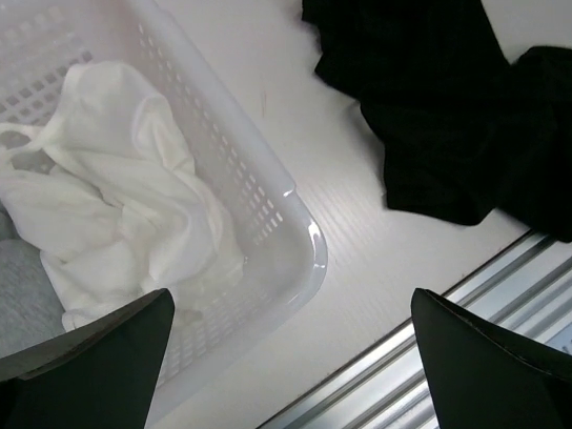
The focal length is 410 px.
Prompt: To get the grey garment seen at (9, 307) more centred, should the arm rotate the camera a bit left?
Response: Yes

Prompt: Suppose a half-photo thumbnail must include the part of the grey garment seen at (9, 307). Which half, right or left, should it show?
Response: Left

Prompt: On a centred gripper, which side is a bumper pad against the white basket seen at (21, 37) least needed, right or left?
Response: Right

